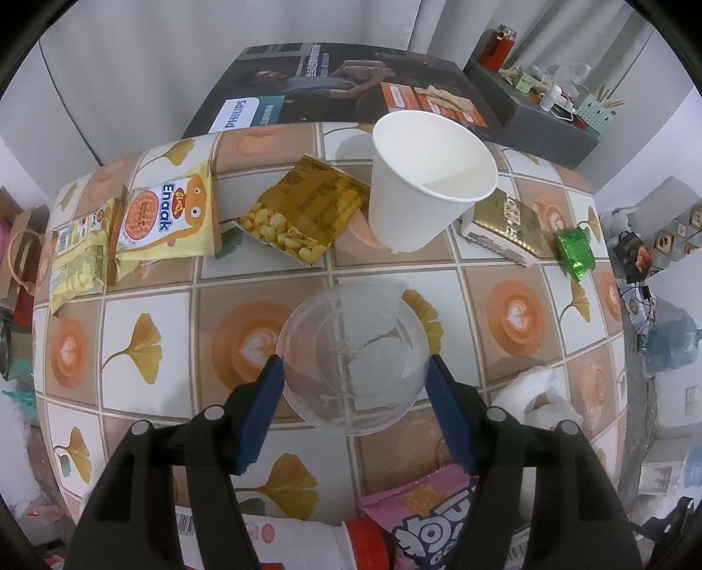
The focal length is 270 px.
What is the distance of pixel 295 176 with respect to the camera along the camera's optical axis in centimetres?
18.8

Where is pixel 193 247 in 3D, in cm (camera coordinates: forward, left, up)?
(16.8, 11.1, 3.5)

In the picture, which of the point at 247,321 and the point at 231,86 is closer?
the point at 247,321

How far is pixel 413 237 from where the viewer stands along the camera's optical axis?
172 mm

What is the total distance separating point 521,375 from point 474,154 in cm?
16.2

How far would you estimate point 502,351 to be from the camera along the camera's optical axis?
0.598 feet

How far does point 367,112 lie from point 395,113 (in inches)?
10.05

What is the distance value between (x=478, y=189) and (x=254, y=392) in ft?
0.477

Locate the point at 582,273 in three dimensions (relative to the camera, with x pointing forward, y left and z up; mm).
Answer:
(196, -234, 22)

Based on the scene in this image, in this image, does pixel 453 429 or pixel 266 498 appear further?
pixel 266 498

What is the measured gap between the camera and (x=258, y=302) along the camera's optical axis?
0.175m

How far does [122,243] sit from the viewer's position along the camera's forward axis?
0.508 ft

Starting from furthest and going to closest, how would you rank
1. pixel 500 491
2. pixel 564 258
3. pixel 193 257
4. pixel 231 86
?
pixel 231 86 → pixel 564 258 → pixel 193 257 → pixel 500 491

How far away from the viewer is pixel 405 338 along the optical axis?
12.0cm

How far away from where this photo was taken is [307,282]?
0.183m

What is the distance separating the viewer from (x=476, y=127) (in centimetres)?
35.2

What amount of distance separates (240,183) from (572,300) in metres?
0.332
